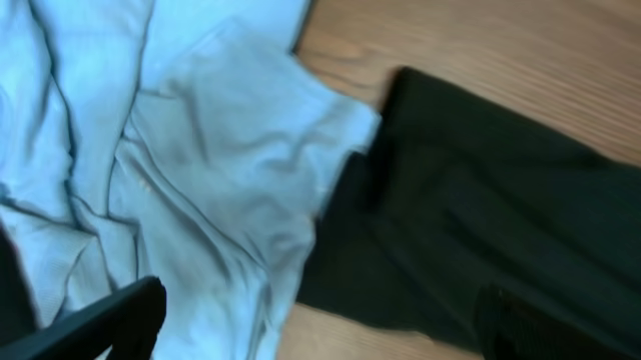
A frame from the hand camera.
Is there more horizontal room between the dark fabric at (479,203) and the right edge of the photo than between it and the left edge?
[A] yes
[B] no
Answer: [B] no
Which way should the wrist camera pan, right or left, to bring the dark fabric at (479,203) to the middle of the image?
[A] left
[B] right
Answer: [B] right
